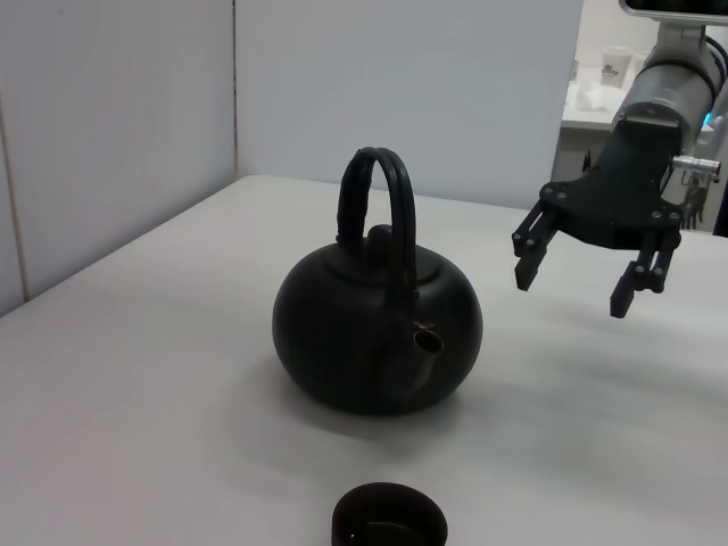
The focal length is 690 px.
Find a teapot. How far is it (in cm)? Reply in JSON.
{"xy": [378, 319], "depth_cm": 39.3}
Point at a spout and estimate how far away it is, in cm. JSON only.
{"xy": [407, 369], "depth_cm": 37.5}
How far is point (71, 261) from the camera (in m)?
0.600
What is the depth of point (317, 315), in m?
0.407
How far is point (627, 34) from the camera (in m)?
2.047
